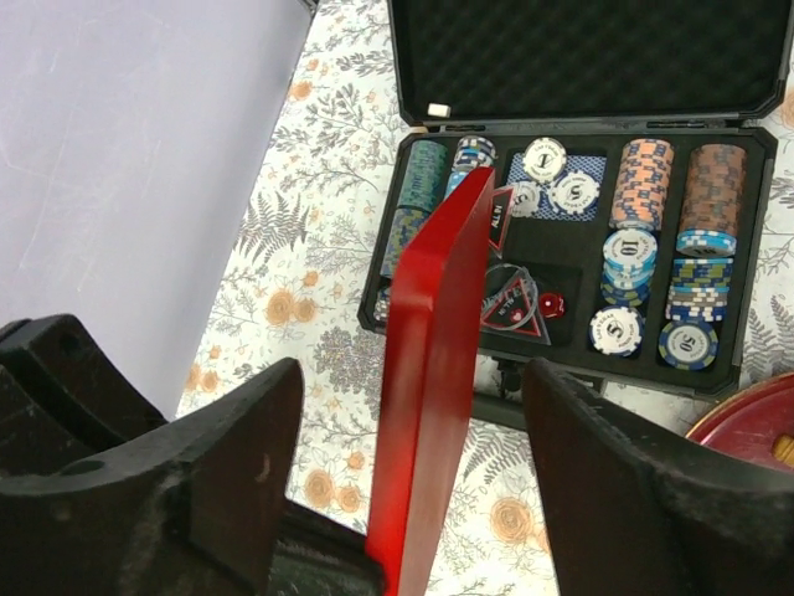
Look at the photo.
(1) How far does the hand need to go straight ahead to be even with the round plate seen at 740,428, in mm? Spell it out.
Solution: One hundred six millimetres
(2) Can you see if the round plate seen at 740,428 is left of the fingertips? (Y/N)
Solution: N
